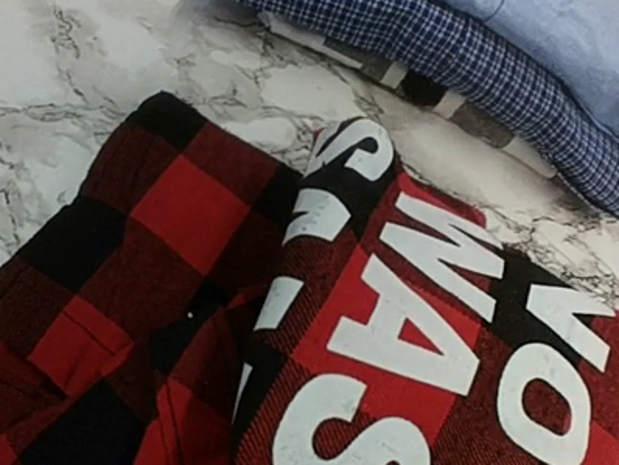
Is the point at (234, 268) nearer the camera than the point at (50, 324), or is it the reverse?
When the point at (234, 268) and the point at (50, 324) are compared by distance to the camera, the closer is the point at (50, 324).

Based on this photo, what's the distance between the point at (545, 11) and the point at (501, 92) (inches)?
As the crow flies, the point at (545, 11) to the point at (501, 92) is 2 in.

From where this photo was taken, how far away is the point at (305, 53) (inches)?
The point at (305, 53) has a depth from the camera of 12 in.

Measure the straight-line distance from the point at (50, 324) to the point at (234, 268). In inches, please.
The estimated distance from the point at (234, 268) to the point at (50, 324) is 3 in.

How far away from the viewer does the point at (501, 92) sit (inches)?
The distance from the camera to the point at (501, 92) is 10 in.

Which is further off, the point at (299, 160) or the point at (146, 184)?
In this photo, of the point at (299, 160) and the point at (146, 184), the more distant one is the point at (299, 160).

